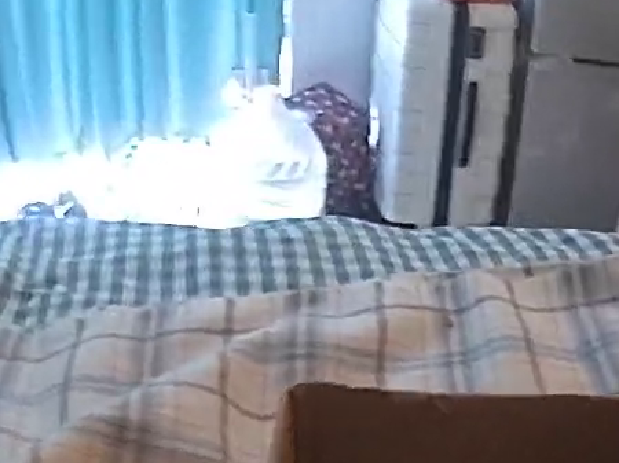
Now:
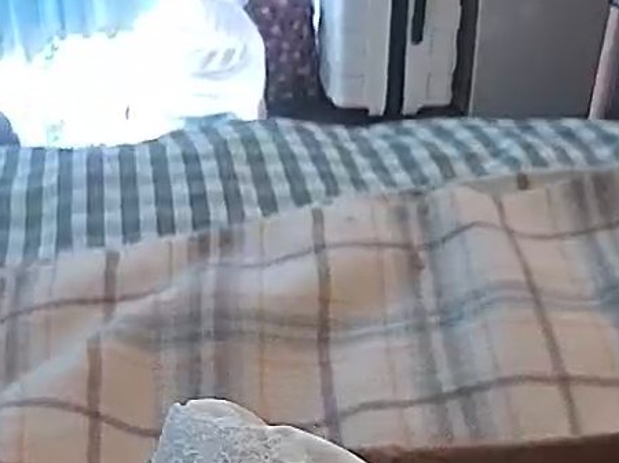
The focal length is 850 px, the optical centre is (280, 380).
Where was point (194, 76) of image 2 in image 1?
[262, 184]
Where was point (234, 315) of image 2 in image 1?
[320, 345]
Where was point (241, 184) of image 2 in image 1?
[323, 262]
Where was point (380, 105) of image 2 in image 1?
[427, 219]
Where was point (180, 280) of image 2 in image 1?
[281, 321]
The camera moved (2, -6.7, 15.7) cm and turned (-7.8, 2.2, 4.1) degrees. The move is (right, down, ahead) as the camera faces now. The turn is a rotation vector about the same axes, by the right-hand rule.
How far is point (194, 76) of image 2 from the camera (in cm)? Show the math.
In image 1: (262, 184)
Lens distortion: too large to triangulate
Depth by eye ≈ 151.3 cm
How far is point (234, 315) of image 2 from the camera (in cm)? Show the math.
In image 1: (320, 345)
Lens distortion: small
With the camera's turn undone = (320, 345) rotated by (7.8, -2.2, -4.1) degrees = (281, 226)
Parallax in y = 226 - 315 = -89 px
Pixels from centre = 226 - 380 = -154 px
Depth = (focal length × move down - pixels from centre × move ahead) / parallax = (850 × (-6.7) - (-154) × 15.7) / (-89) = (-5695 - (-2417.8)) / (-89) = -3277.2 / (-89) = 36.8 cm
